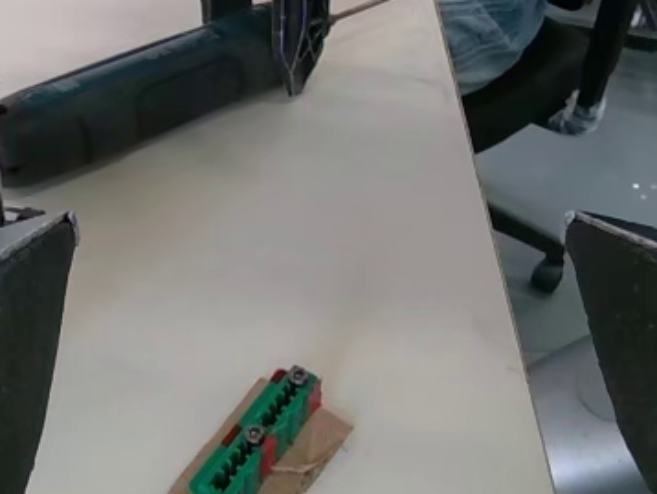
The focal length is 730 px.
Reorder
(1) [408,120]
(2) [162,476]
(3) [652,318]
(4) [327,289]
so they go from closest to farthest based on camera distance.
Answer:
(3) [652,318], (2) [162,476], (4) [327,289], (1) [408,120]

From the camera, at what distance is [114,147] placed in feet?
0.945

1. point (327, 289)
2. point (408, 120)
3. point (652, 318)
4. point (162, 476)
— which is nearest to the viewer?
point (652, 318)

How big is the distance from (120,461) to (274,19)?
20.5 cm

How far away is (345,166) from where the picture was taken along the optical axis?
0.985 feet

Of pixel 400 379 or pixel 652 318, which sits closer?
pixel 652 318

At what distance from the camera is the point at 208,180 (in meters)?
0.284

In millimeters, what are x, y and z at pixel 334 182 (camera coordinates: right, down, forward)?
(2, -26, 291)

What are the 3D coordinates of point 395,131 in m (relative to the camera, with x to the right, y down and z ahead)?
(0.029, -0.052, 0.323)

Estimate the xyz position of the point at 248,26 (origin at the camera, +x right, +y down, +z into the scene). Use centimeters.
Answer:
(-3.6, -9.9, 31.6)

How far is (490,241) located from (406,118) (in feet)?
0.283

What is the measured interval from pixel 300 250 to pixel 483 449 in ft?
0.303

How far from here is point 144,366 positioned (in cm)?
21.3

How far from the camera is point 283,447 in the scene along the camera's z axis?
0.636 feet

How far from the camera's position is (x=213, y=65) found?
0.307m

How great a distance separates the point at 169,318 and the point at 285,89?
0.155 meters

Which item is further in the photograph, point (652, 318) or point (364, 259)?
point (364, 259)

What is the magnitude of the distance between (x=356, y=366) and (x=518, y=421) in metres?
0.047

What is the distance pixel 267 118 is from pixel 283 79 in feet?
0.083

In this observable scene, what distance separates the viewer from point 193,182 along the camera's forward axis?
0.925 ft

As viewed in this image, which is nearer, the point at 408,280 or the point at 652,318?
the point at 652,318

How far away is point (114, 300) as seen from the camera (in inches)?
9.10

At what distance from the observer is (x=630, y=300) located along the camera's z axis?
88mm
